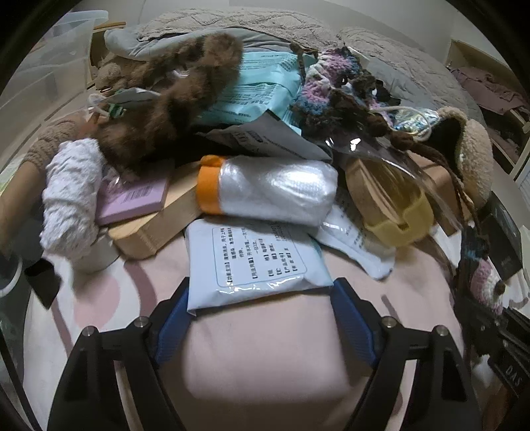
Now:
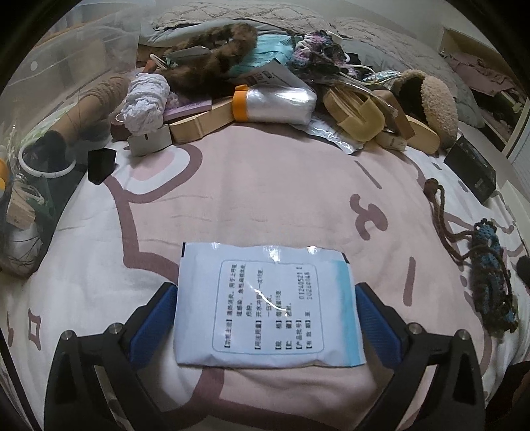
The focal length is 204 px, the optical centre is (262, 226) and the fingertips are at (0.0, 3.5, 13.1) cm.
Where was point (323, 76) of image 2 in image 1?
[348, 134]
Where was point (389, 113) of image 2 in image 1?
[438, 207]
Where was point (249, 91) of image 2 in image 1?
[223, 168]
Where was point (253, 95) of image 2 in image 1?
[229, 179]
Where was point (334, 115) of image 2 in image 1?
[362, 210]
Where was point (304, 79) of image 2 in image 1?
[317, 140]
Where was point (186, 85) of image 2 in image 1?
[127, 156]
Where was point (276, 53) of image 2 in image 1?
[273, 87]
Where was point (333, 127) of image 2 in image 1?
[356, 222]
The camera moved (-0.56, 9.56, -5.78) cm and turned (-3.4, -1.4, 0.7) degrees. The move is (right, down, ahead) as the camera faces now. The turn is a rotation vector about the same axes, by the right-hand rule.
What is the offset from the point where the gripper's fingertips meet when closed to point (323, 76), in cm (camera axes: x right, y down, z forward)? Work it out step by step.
In image 1: (348, 134)
Lens distortion: too large to triangulate
Estimated depth ≈ 16.8 cm
Right of the camera ≈ 6.5 cm
Down from the camera ≈ -16.2 cm
Offset = (right, down, depth) - fingertips = (6.5, -16.2, 16.8) - (0.0, 3.5, 13.1) = (6.5, -19.7, 3.7) cm
Would the fingertips close on that exact spot? no
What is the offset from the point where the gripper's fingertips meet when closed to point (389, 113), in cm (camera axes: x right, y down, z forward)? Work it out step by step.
In image 1: (438, 207)
Lens distortion: too large to triangulate
Estimated depth ≈ 15.6 cm
Right of the camera ≈ 13.0 cm
Down from the camera ≈ -11.7 cm
Offset = (right, down, depth) - fingertips = (13.0, -11.7, 15.6) - (0.0, 3.5, 13.1) = (13.0, -15.2, 2.5) cm
Would the fingertips close on that exact spot? no
